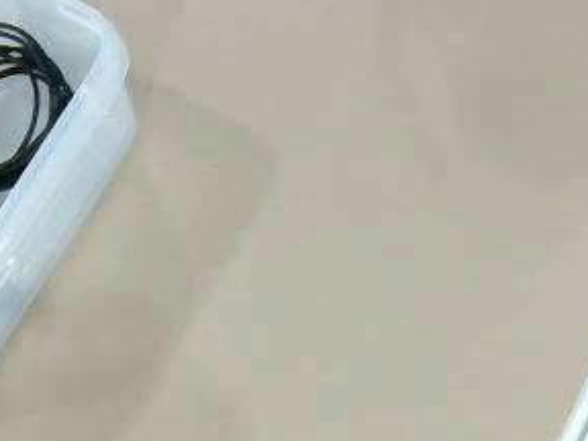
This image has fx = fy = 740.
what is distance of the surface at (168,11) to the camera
approximately 0.573 m
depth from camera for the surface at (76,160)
approximately 0.455 m
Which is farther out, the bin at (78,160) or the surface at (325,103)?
the surface at (325,103)
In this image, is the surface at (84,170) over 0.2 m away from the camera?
yes
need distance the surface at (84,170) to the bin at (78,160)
approximately 0.017 m
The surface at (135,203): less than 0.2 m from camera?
no
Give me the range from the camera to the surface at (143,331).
approximately 0.488 m
